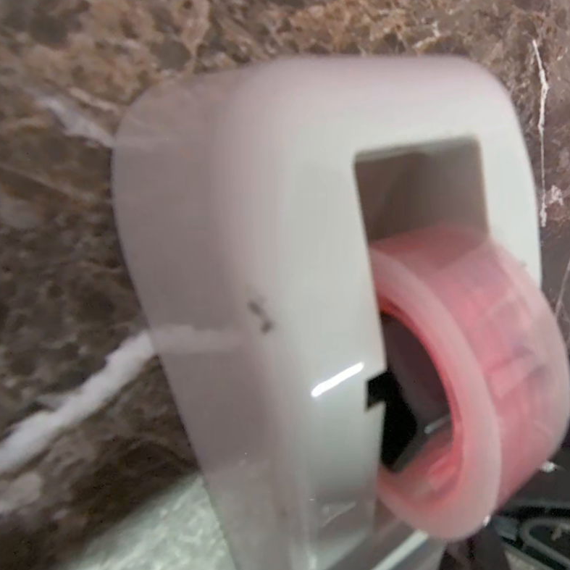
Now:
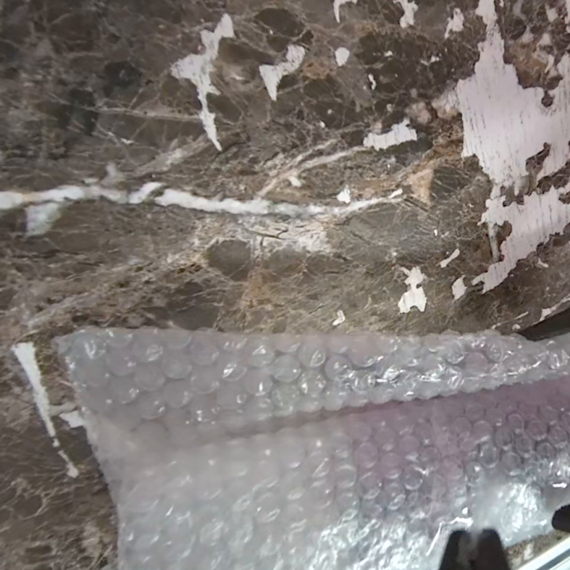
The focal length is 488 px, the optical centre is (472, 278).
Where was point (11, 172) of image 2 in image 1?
out of view
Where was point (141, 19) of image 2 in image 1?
out of view
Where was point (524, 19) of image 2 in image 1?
out of view
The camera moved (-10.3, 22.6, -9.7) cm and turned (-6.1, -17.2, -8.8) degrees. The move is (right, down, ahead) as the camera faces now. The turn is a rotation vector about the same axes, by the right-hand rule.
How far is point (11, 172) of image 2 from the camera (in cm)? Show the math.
In image 1: out of view, so can't triangulate
Depth ≈ 15.9 cm
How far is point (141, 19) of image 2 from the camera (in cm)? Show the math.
In image 1: out of view, so can't triangulate
Depth ≈ 16.3 cm
